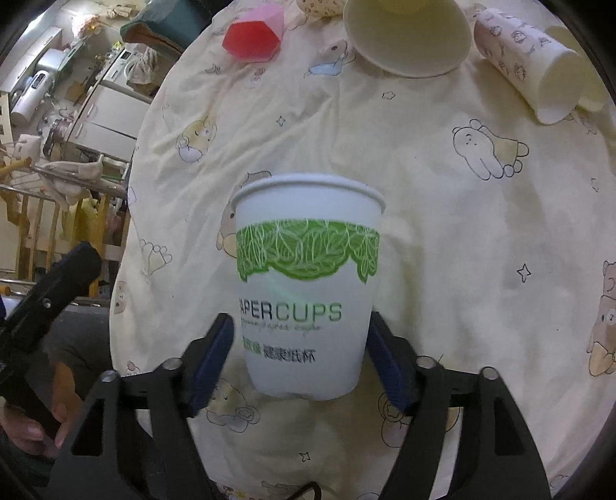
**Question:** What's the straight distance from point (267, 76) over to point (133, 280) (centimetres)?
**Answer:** Around 26.8 cm.

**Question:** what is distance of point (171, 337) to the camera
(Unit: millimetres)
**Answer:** Around 175 mm.

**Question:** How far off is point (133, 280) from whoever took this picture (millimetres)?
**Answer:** Around 222 mm.

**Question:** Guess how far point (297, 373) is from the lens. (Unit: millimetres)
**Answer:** Around 82 mm.

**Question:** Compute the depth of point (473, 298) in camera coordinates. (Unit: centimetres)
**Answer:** Around 9.3 cm.

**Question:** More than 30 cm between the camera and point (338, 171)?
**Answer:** No.

